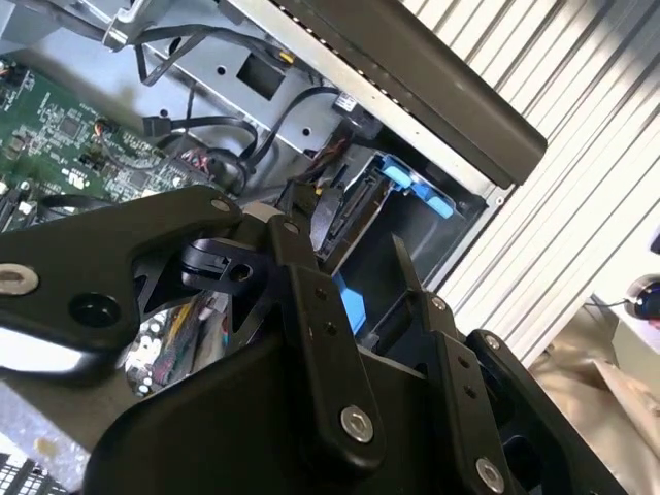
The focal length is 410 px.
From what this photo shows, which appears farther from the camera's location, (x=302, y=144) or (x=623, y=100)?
(x=623, y=100)

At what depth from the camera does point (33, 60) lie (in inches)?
11.54

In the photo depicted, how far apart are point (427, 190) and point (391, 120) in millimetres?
52

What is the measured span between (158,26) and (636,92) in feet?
1.420

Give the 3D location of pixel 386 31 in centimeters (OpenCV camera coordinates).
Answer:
(2.6, -9.7, 18.2)

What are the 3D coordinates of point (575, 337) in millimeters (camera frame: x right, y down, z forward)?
(462, 171, 756)

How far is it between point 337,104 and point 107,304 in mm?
184

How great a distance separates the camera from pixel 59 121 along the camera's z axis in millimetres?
299

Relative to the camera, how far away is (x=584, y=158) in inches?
16.12

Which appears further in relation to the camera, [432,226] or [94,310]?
[432,226]

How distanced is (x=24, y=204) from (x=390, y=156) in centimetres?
26.7

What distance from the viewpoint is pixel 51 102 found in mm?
295

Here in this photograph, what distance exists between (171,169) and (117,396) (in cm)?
28.9

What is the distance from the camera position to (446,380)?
0.085 m

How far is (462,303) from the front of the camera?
1.453 feet

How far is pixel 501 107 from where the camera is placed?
0.679ft

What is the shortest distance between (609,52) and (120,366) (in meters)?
0.476

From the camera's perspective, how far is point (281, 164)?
1.151 feet

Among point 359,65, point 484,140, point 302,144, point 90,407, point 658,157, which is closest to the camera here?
point 90,407

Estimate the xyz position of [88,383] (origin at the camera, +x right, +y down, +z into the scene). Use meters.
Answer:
(-0.037, 0.021, 0.062)

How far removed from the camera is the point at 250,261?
10.4cm

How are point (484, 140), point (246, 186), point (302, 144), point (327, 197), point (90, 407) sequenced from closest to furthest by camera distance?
point (90, 407), point (327, 197), point (484, 140), point (302, 144), point (246, 186)

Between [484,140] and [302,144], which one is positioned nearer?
[484,140]
